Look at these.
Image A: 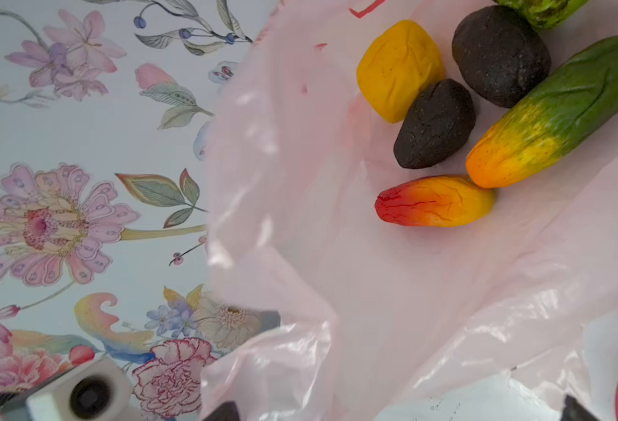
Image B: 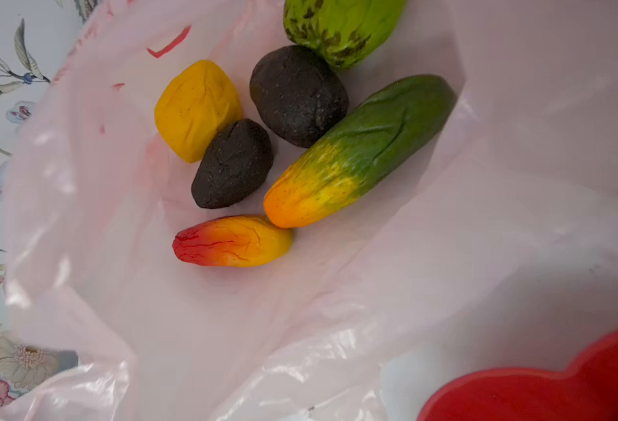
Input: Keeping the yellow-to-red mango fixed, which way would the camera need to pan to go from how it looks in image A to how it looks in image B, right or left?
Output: right
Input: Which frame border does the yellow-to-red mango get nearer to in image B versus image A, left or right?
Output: left
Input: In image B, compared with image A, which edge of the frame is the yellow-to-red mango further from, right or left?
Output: right
